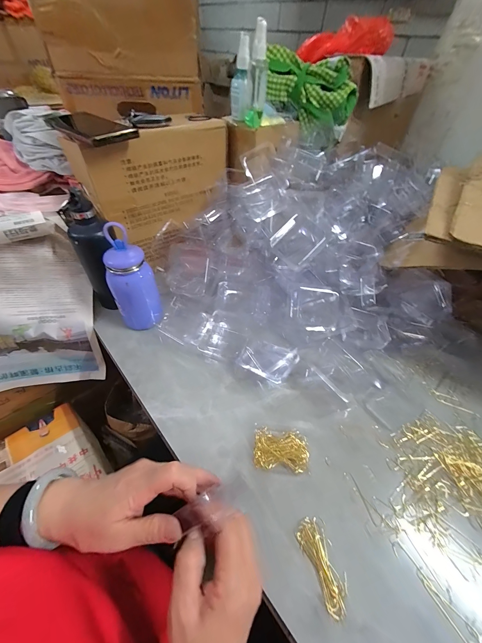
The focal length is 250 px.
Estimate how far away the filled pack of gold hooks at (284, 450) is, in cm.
34.6
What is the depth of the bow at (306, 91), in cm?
53.3
